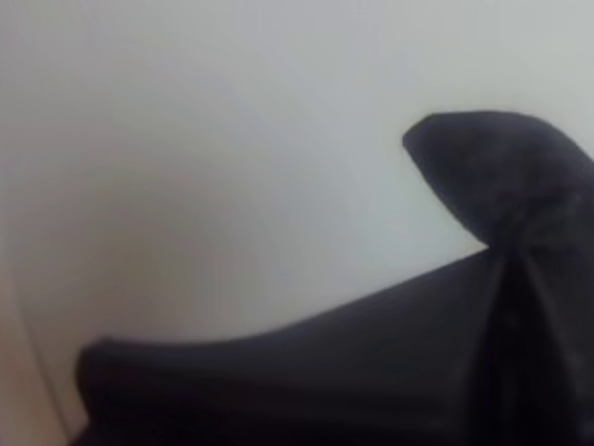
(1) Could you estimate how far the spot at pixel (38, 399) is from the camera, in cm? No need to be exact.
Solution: The spot at pixel (38, 399) sits about 129 centimeters away.
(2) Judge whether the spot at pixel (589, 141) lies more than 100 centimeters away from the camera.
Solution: Nope
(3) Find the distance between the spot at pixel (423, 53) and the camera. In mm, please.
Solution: Roughly 588 millimeters from the viewpoint.
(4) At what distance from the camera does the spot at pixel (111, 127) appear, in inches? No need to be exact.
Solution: It's about 35 inches away.
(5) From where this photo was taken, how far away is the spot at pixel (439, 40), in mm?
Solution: Approximately 575 millimeters.
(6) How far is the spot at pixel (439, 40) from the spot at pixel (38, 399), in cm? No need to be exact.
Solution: About 119 centimeters.
